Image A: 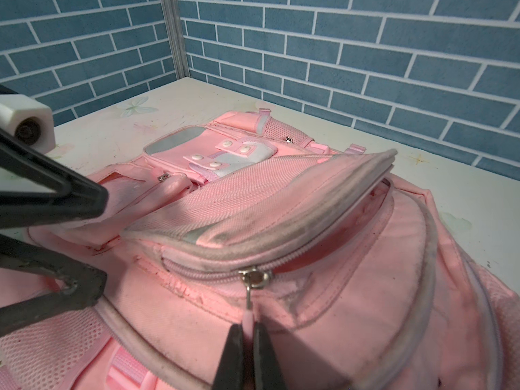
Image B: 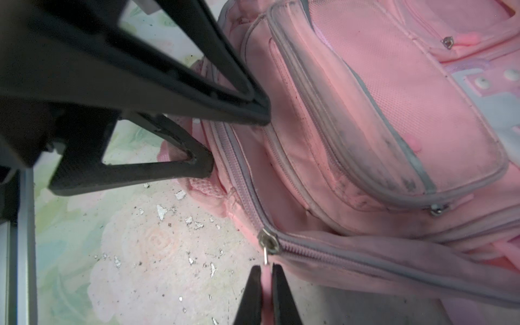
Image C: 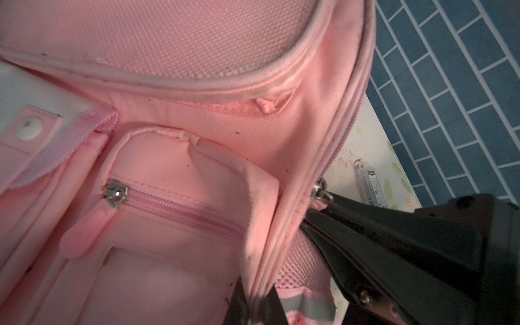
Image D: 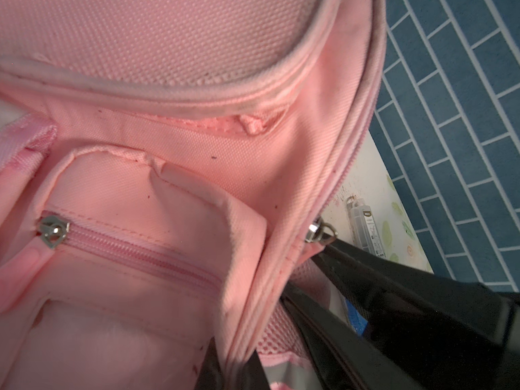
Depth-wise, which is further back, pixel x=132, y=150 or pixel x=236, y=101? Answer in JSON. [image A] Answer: {"value": "pixel x=236, y=101"}
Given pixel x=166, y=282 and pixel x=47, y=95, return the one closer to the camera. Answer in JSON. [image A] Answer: {"value": "pixel x=166, y=282"}
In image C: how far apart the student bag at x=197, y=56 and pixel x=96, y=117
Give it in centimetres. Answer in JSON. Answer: {"value_cm": 6.8}
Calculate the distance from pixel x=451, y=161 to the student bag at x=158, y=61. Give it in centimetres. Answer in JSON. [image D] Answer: {"value_cm": 62.4}
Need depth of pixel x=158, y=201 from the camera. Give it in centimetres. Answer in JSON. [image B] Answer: {"value_cm": 19.2}
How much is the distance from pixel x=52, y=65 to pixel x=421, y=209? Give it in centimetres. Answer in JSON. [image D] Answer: {"value_cm": 67.8}
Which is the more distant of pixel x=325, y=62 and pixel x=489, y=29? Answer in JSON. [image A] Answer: {"value": "pixel x=325, y=62"}
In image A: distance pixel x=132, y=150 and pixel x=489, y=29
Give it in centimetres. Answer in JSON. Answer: {"value_cm": 58.2}
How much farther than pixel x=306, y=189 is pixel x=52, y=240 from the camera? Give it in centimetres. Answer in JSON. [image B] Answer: {"value_cm": 5.6}
